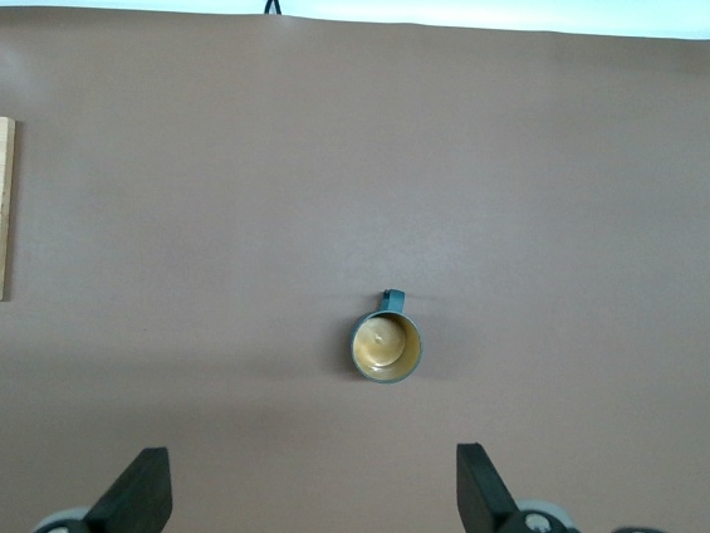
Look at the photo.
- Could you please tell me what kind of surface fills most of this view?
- A plain, brownish-beige surface
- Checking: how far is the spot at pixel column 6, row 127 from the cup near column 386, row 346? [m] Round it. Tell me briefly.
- Around 0.57 m, point to point.
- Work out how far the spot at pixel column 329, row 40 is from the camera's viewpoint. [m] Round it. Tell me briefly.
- 0.67 m or so.
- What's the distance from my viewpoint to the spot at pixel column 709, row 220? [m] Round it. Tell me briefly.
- Approximately 0.68 m.
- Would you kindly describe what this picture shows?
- A blue mug with a yellowish interior sits on a plain brownish surface, with two dark gripper fingers at the bottom and a strip of pale wood at the left edge.
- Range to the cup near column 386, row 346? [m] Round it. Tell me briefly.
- The cup near column 386, row 346 sits about 0.64 m away.
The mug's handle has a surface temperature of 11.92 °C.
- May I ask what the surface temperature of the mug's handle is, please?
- 11.92 °C
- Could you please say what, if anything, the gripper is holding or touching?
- The gripper isn't holding anything.
